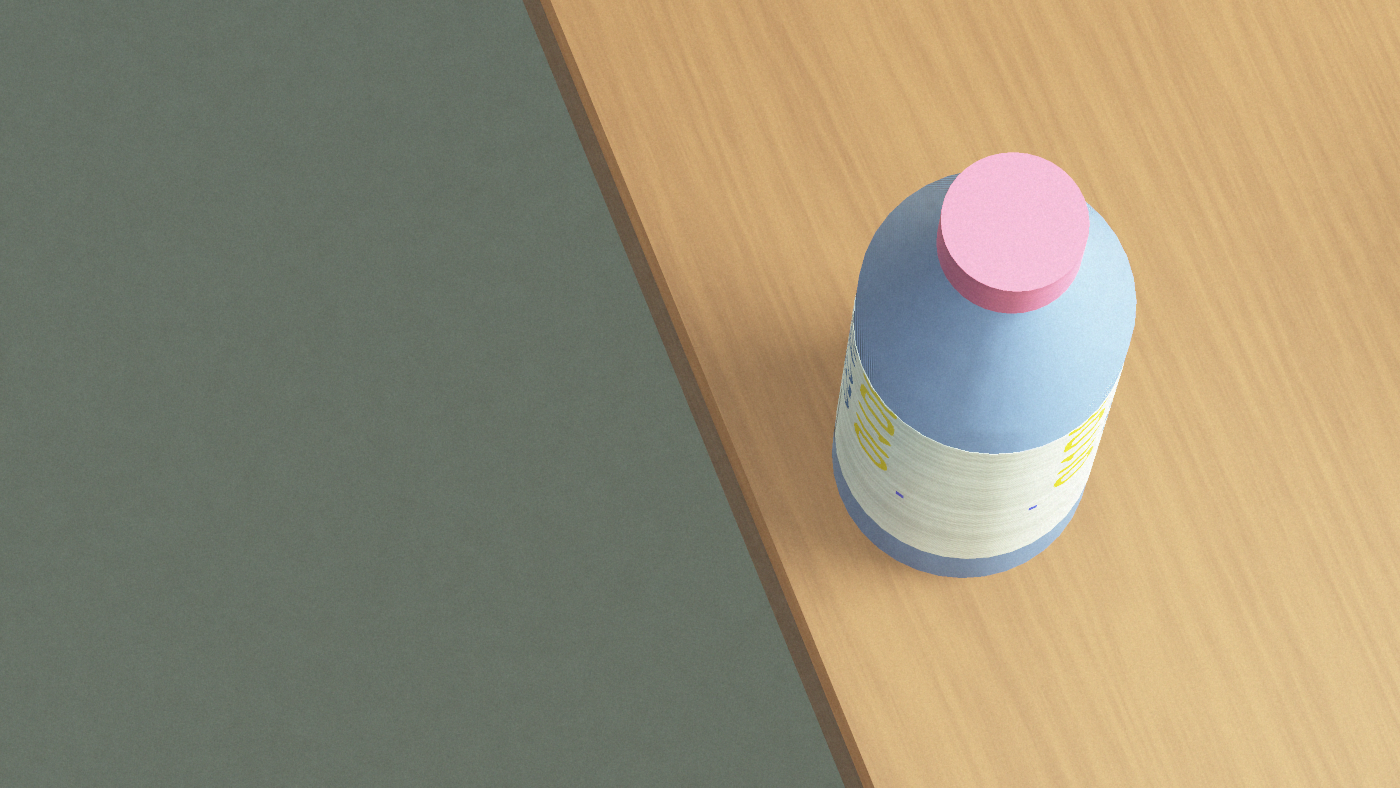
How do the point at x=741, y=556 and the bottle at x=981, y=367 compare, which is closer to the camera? bottle at x=981, y=367
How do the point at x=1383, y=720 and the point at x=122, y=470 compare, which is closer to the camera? point at x=1383, y=720
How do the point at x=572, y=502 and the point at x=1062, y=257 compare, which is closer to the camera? point at x=1062, y=257
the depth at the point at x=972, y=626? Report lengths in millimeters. 1195
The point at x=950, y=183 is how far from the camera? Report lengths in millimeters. 1109
